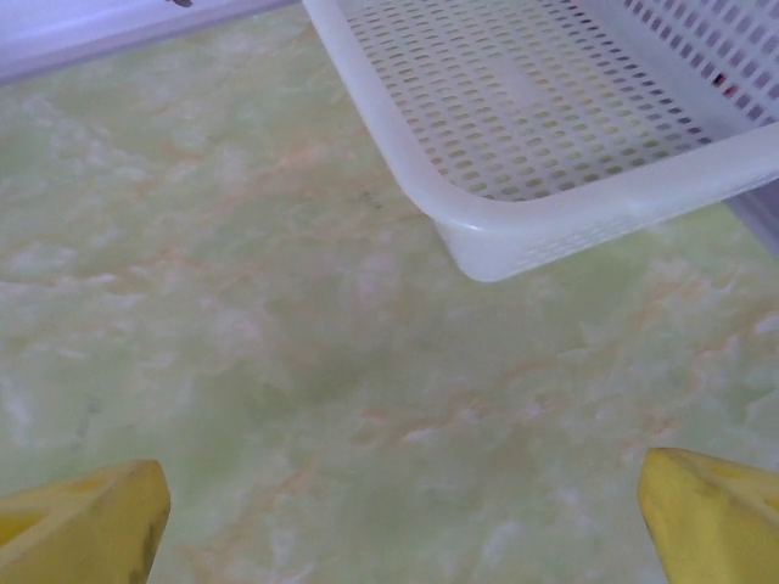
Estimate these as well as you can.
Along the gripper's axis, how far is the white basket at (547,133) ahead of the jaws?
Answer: About 24.0 cm.
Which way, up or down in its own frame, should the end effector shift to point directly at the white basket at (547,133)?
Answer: Go up.
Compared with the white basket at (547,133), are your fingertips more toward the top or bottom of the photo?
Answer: The fingertips are nearer the bottom of the photo than the white basket at (547,133).
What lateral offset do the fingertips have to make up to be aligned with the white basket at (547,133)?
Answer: 9.4 cm right, more or less.
